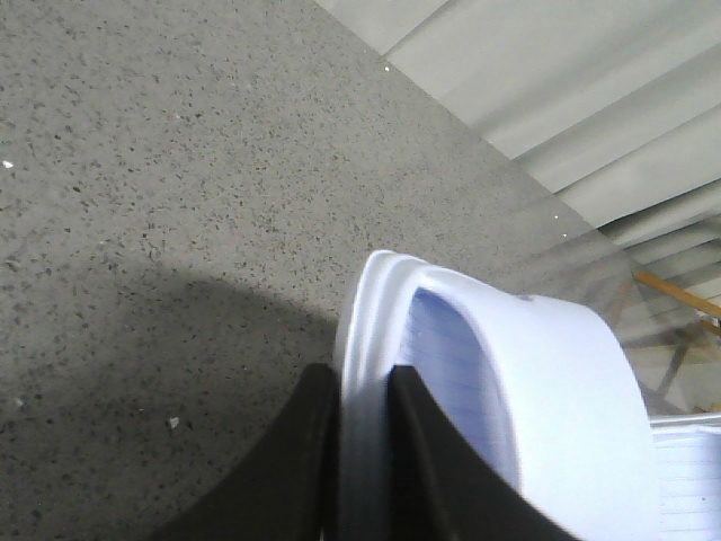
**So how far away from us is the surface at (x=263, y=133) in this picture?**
About 331 mm

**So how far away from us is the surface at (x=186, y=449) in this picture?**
About 217 mm

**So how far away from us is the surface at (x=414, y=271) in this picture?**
About 144 mm

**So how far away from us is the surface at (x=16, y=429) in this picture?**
About 176 mm

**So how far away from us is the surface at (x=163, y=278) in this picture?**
About 239 mm

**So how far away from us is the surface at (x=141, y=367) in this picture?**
About 216 mm

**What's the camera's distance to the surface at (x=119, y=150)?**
About 248 mm

